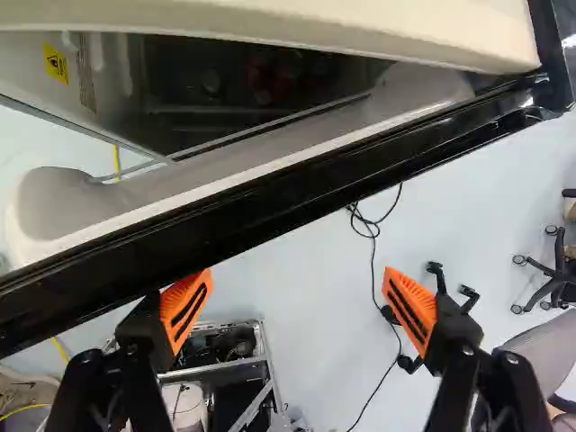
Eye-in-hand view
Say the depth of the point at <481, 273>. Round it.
1.39 metres

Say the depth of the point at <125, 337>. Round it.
0.10 metres

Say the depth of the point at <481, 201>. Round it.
1.29 metres

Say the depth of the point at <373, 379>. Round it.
1.27 metres

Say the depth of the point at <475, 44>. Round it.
0.14 metres

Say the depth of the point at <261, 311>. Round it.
0.99 metres

